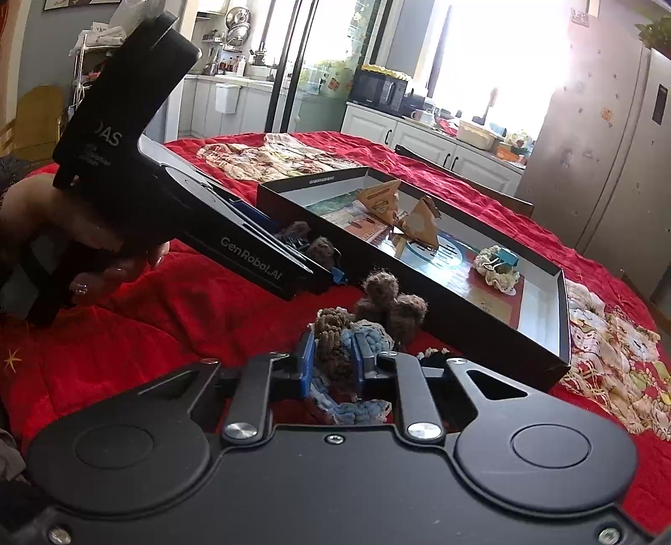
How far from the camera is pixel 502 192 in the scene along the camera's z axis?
1.623 meters

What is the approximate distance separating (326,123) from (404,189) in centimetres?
209.3

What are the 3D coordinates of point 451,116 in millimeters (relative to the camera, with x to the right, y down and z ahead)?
(866, -1080, 1993)

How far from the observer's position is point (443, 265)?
323mm

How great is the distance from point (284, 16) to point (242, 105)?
4.557ft

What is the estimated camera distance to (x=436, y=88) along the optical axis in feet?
6.896

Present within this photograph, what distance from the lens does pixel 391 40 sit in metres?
2.064

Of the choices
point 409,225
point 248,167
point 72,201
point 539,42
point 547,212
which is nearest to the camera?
point 72,201

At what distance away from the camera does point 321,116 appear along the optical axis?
2.213 metres

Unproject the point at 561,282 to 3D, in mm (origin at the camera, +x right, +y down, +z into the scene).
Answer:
(274, 22, 303)

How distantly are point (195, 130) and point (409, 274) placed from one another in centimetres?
384.9

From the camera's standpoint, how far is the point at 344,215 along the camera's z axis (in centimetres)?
36.3

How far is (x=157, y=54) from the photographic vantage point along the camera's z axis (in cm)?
9.0

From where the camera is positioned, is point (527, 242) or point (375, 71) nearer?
point (527, 242)

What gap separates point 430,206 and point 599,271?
1.605ft

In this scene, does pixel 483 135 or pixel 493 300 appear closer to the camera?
pixel 493 300

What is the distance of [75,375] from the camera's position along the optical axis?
12.3cm

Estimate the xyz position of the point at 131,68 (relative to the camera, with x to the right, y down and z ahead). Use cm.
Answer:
(-8.1, -7.8, 8.7)

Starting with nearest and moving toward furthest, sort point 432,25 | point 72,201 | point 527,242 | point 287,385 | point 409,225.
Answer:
point 287,385, point 72,201, point 409,225, point 527,242, point 432,25

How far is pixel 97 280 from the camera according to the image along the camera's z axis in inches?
5.18

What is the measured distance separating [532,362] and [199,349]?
0.225 metres

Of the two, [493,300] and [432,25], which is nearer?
[493,300]

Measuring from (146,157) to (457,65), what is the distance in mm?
2571
